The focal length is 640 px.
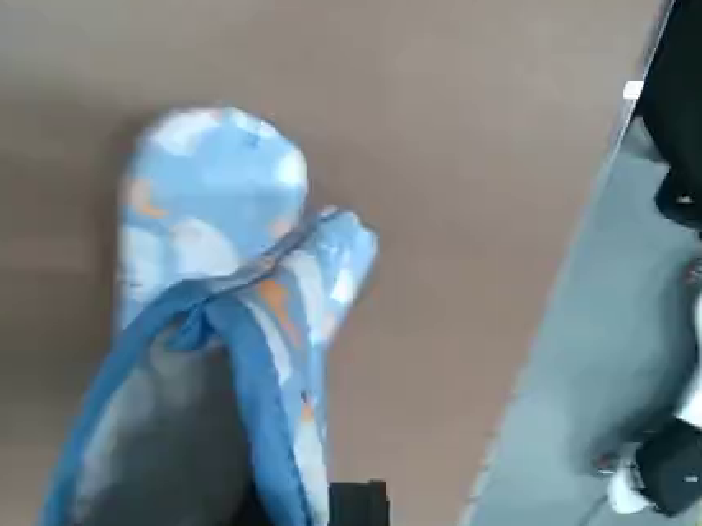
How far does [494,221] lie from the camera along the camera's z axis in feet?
1.676

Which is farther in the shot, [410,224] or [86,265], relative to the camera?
[410,224]

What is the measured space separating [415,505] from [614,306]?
1.290 metres

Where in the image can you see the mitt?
(163, 449)

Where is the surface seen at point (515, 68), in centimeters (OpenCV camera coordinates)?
(12.0, -14.1, 47.4)

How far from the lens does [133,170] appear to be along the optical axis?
37.3cm

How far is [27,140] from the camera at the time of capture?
1.187 ft

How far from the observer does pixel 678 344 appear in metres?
1.864

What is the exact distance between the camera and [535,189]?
20.38 inches

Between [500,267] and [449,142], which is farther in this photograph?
[500,267]

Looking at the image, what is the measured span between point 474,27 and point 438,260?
0.169 meters

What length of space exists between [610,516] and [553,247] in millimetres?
1914

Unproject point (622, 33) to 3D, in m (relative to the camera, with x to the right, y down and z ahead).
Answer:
(0.210, -0.177, 0.503)

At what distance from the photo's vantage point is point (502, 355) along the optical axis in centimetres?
56.5

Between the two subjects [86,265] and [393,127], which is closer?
[86,265]

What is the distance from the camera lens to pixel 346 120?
0.434 meters

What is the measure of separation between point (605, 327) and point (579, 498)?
0.647m

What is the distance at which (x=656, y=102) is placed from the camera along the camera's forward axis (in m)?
1.014
